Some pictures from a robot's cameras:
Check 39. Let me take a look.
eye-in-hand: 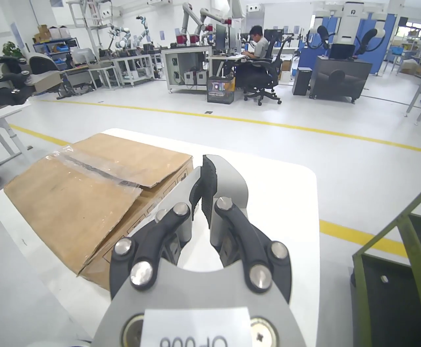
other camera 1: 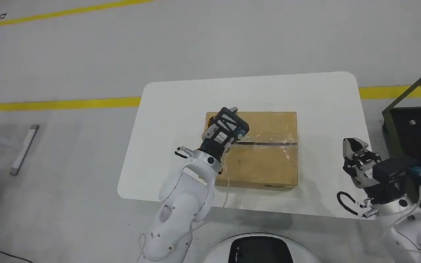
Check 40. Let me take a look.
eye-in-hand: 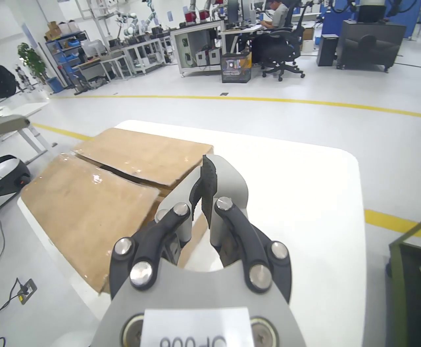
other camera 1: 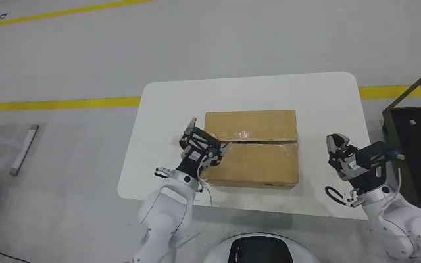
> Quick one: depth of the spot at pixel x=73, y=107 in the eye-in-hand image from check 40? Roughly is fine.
3.4 m.
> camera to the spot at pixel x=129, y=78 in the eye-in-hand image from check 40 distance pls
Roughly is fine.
4.4 m.
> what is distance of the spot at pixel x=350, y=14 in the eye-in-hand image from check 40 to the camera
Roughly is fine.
2.4 m.
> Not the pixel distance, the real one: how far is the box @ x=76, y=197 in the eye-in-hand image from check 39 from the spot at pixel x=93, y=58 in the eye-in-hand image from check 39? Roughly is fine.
6.3 m.
